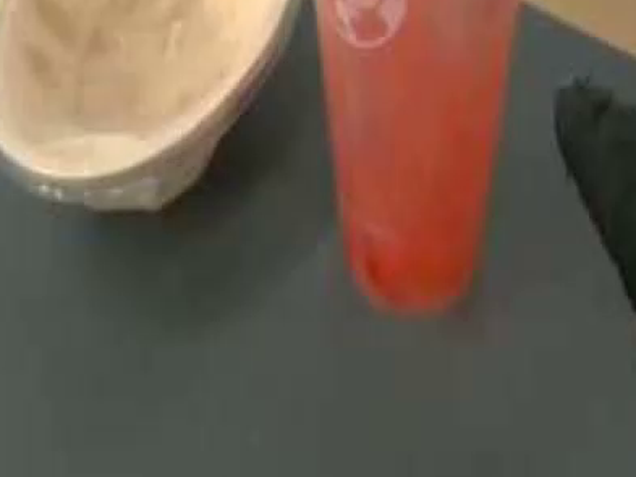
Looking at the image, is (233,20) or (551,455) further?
(233,20)

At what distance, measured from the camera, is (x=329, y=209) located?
1.223 feet

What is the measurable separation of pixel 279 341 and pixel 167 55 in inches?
5.99

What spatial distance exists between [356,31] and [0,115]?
157mm

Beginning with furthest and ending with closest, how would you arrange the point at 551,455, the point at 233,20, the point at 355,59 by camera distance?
1. the point at 233,20
2. the point at 551,455
3. the point at 355,59

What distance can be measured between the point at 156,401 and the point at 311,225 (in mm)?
95

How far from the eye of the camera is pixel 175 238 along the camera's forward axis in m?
0.37

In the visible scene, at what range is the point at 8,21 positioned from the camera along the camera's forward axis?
0.35m

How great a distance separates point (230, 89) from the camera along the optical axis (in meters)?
0.32

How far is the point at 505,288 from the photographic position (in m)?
0.35

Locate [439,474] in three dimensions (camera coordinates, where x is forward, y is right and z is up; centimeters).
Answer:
(30.5, 4.1, -6.2)

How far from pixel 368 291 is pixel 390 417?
4.4cm

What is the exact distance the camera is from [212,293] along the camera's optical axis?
349mm

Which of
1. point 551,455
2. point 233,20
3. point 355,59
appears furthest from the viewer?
point 233,20

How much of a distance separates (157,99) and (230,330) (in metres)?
0.12

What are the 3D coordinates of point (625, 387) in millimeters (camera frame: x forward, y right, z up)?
(323, 110, -39)

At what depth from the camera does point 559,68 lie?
422 mm

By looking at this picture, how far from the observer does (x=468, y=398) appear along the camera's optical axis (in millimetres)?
321

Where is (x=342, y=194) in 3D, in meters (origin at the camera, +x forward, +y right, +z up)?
(0.323, 0.008, 0.014)

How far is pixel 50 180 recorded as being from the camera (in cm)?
29.7

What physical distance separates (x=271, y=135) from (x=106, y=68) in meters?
0.09
